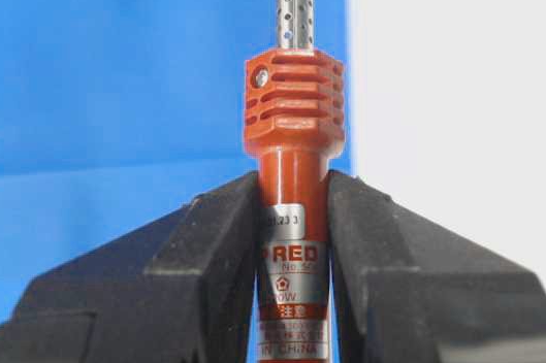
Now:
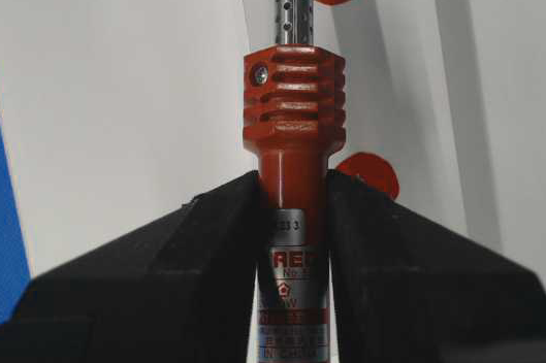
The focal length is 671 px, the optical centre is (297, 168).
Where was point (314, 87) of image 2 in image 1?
moved
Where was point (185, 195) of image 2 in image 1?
[506, 2]
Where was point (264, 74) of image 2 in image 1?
moved
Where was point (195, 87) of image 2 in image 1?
out of view
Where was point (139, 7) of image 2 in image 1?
out of view
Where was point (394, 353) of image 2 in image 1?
on the gripper
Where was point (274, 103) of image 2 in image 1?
moved
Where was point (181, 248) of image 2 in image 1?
on the gripper
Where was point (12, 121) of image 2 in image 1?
out of view
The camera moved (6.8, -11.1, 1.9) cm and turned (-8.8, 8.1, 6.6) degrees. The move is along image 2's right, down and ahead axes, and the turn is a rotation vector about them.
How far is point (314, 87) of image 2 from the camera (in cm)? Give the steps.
Match in image 1: it moved, so can't triangulate
Depth ≈ 15.0 cm
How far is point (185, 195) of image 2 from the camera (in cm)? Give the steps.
Match in image 1: (506, 2)
Lens distortion: small
With the camera's turn undone = (506, 2) rotated by (8.8, -8.1, -6.6) degrees = (387, -124)
Disparity in y = -124 - 195 = -319 px
Pixels from centre = -124 - 168 = -292 px
Depth = (focal length * move down - pixels from centre * move ahead) / disparity = (671 * (-11.1) - (-292) * 1.9) / (-319) = (-7448.1 - (-554.8)) / (-319) = -6893.3 / (-319) = 21.6 cm
